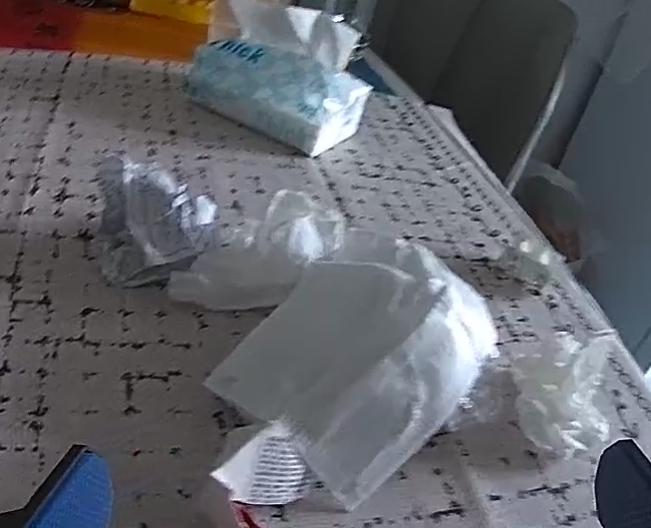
Prompt: Let me know how far beyond the point at column 506, row 380 the point at column 404, row 63 sits along the viewing direction. In inches, please. Answer in a sentence.
Response: The difference in camera distance, the point at column 404, row 63 minus the point at column 506, row 380, is 28.5 inches.

Prompt: Estimate the distance between the camera and the point at column 111, row 362. In inches, please. Answer in a sentence.
Response: The camera sees the point at column 111, row 362 at a depth of 11.1 inches.

Prompt: Tell me the distance from the camera to the point at column 576, row 324. In inches, please. Answer in a sentence.
Response: From where the picture was taken, the point at column 576, row 324 is about 16.7 inches away.

Prompt: Who is nearer to the camera, the point at column 196, row 287 or the point at column 338, row 98? Answer in a sentence.
Response: Looking at the point at column 196, row 287 and the point at column 338, row 98, what sits nearer the lens is the point at column 196, row 287.

Prompt: What distance is the point at column 363, row 424 from the camera at in inches? Answer in a sentence.
Response: In this image, the depth of the point at column 363, row 424 is roughly 10.1 inches.

